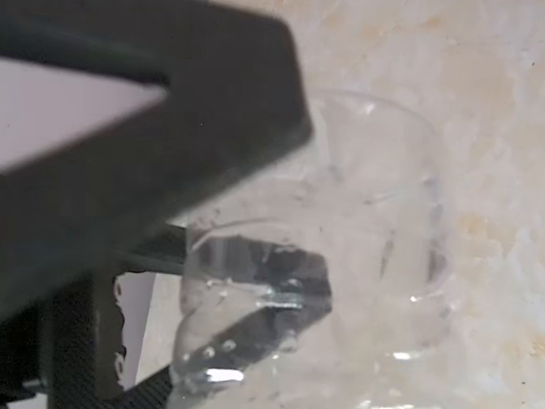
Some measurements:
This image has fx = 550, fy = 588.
Which one is less deep in the scene, point (358, 65) or point (534, 4)? Looks like point (534, 4).
does point (273, 78) sit closer to the lens than point (78, 350) does Yes
closest to cam between point (526, 174) and point (181, 6)? That would be point (181, 6).
Find the depth of point (530, 352). That's 11.9 in.
